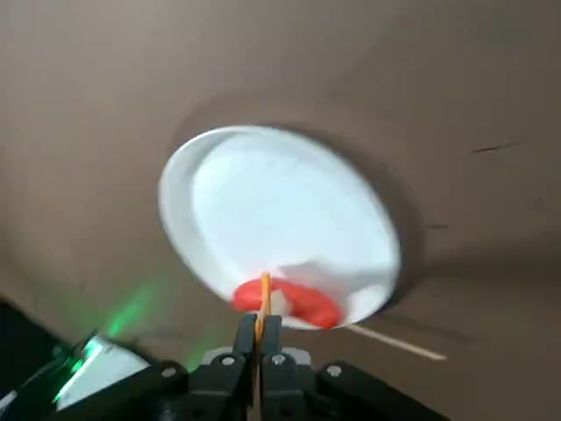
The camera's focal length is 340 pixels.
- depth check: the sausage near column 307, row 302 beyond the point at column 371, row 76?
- Yes
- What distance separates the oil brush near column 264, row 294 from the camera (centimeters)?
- Approx. 20.7 cm
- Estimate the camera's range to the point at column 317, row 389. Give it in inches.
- Approx. 4.0 in
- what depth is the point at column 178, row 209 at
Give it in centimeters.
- Approx. 28.0 cm
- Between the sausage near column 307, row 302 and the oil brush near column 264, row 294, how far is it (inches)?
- Approx. 2.7 in
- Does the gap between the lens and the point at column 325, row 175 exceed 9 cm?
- Yes
